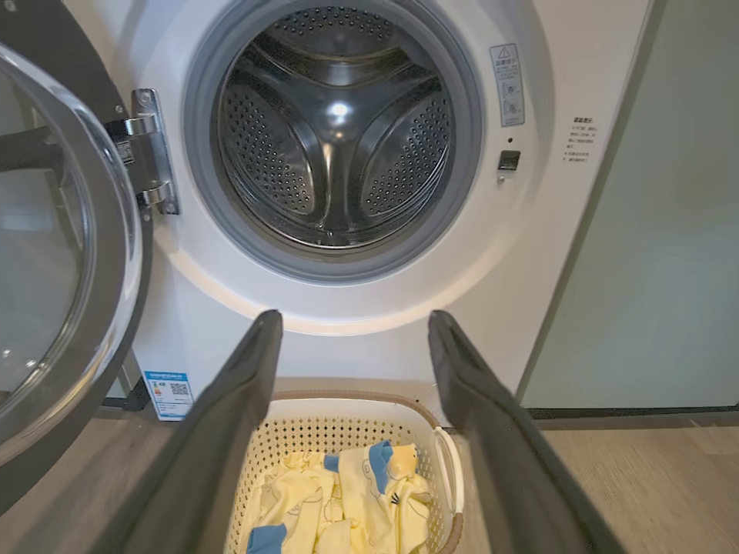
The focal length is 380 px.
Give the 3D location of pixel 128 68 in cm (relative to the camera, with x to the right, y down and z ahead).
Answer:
(-24.5, -21.2, 36.4)

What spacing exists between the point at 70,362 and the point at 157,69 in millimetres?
294

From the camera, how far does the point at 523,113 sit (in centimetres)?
40.8

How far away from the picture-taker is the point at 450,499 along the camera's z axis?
0.439 metres

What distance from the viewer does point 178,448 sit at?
64mm

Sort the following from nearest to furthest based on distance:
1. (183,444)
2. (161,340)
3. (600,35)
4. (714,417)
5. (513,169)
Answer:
(183,444) → (600,35) → (513,169) → (161,340) → (714,417)

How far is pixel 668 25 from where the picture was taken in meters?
0.352

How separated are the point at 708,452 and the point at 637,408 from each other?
0.590 feet

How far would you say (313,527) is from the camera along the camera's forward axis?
0.473 meters

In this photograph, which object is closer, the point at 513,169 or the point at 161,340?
the point at 513,169

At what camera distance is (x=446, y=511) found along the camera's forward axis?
438 mm

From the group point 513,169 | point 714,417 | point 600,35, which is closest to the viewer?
point 600,35

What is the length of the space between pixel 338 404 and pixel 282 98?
0.424m

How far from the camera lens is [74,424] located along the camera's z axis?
0.879 feet

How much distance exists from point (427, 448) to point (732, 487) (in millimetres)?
560

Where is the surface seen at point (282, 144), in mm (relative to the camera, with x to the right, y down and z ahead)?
(-100, -151, 427)

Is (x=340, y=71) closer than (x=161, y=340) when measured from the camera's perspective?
Yes

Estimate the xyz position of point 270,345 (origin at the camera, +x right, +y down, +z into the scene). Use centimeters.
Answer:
(-2.5, 1.7, 9.4)

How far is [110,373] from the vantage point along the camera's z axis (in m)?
0.303

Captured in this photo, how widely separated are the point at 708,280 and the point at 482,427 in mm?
627

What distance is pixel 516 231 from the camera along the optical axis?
469 millimetres

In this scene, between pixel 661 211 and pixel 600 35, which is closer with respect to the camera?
pixel 600 35
